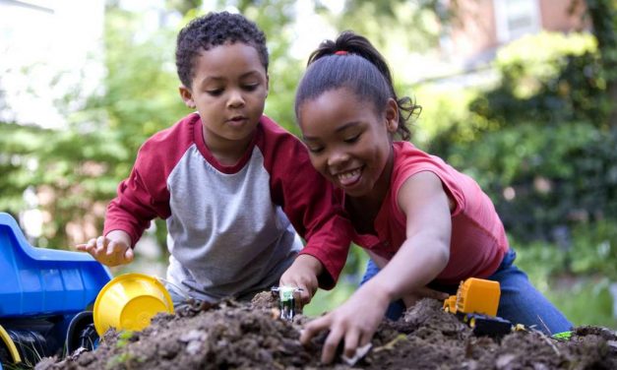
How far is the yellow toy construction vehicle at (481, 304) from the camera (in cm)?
232.2
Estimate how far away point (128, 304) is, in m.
2.604
